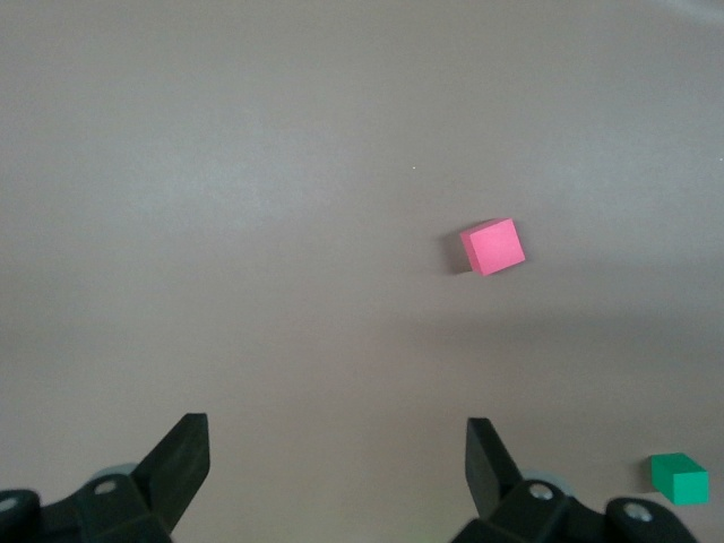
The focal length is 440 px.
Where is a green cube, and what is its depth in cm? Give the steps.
Pixel: (680, 477)
Edge pixels: (680, 454), (680, 503)
Size in pixels = 503 - 454 = 49 px
Real size ≈ 7.0 cm
Distance from the camera = focal length × real size / size in pixels = 440 × 7.0 / 49 = 62.9 cm
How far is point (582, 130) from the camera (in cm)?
61.3
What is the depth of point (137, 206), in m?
0.64
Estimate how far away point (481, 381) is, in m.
0.66
